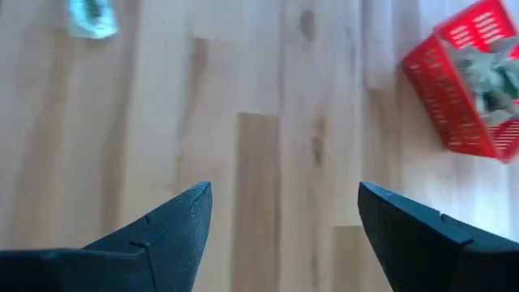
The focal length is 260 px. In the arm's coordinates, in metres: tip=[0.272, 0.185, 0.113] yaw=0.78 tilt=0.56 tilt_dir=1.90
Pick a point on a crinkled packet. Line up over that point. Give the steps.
Crinkled packet: at (91, 23)
Going straight down, the gripper lands at: (238, 187)
Error right in the picture ≈ -0.116 m
Error up in the picture ≈ 0.122 m
Picture right, in the arm's axes = (cos(yaw), sin(yaw)) = (cos(0.78), sin(0.78)) = (0.711, 0.703)
Picture up, in the arm's axes = (-sin(yaw), cos(yaw)) = (-0.703, 0.711)
Move = error right × picture right + error up × picture up = -0.116 × (0.711, 0.703) + 0.122 × (-0.703, 0.711) = (-0.168, 0.005) m
Target = tip + move = (0.272, 0.185) + (-0.168, 0.005) = (0.104, 0.190) m
Distance to move = √((-0.168)² + 0.005²) = 0.168 m
Lined up before moving (within 0.02 m)? 0.168 ≥ 0.02, so no
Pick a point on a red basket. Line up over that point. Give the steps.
Red basket: at (482, 24)
Going straight down, the gripper lands at: (238, 187)
Error right in the picture ≈ 0.266 m
Error up in the picture ≈ 0.178 m
Picture right, in the arm's axes = (cos(yaw), sin(yaw)) = (cos(0.78), sin(0.78)) = (0.711, 0.703)
Picture up, in the arm's axes = (-sin(yaw), cos(yaw)) = (-0.703, 0.711)
Move = error right × picture right + error up × picture up = 0.266 × (0.711, 0.703) + 0.178 × (-0.703, 0.711) = (0.064, 0.314) m
Target = tip + move = (0.272, 0.185) + (0.064, 0.314) = (0.336, 0.499) m
Distance to move = √(0.064² + 0.314²) = 0.320 m
Lined up before moving (within 0.02 m)? 0.320 ≥ 0.02, so no
